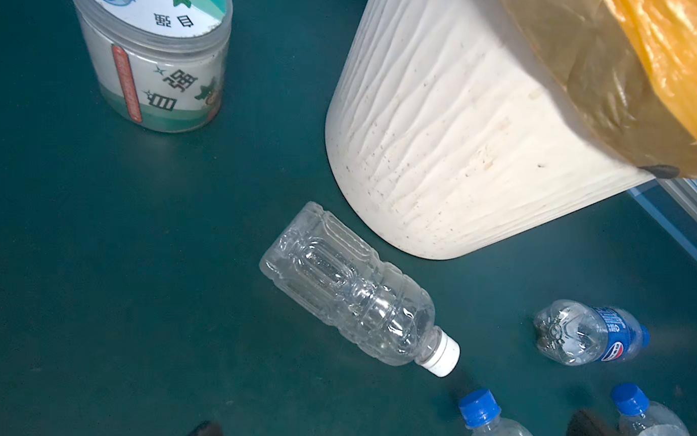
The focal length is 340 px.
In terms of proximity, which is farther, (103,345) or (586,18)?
(103,345)

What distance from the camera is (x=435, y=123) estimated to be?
0.197 metres

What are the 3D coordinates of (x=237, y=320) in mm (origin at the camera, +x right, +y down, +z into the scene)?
(-74, 68, 246)

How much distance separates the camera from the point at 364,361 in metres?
0.267

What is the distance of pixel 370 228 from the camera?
0.313 metres

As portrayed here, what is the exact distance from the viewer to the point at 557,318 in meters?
0.315

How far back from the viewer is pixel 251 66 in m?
0.327

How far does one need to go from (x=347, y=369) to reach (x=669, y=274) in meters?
0.581

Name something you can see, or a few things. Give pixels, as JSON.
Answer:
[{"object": "clear bottle", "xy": [352, 286]}]

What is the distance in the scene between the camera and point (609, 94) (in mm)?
126

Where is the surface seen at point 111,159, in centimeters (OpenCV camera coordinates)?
(-15.9, -3.7, 25.6)

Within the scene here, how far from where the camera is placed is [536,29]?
0.417ft

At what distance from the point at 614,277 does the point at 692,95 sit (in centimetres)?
42.2

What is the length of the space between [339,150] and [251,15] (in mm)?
163

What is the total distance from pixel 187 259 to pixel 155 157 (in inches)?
2.97

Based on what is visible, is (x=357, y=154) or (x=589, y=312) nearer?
(x=357, y=154)

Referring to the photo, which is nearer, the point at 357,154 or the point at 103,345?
the point at 103,345

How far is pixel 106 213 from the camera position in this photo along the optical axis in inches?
9.57
